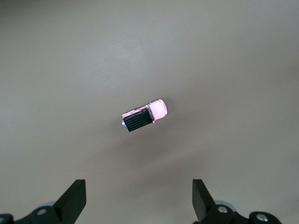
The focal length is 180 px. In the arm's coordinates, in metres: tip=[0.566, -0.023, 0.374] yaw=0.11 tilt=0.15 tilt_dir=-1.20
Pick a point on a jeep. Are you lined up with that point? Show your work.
Jeep: pixel (143, 117)
Where the gripper would land: (142, 105)
Offset right in the image ≈ 0.004 m
Offset up in the image ≈ -0.025 m
Image right, in the arm's axes = (cos(yaw), sin(yaw)) = (cos(0.11), sin(0.11)) = (0.994, 0.110)
Image up, in the arm's axes = (-sin(yaw), cos(yaw)) = (-0.110, 0.994)
Move = offset right * image right + offset up * image up = 0.004 * (0.994, 0.110) + (-0.025) * (-0.110, 0.994) = (0.007, -0.024) m
Target = tip + move = (0.566, -0.023) + (0.007, -0.024) = (0.573, -0.047) m
Length of the move = sqrt(0.007^2 + (-0.024)^2) = 0.025 m
Lined up (within 0.02 m)? 0.025 >= 0.02, so no
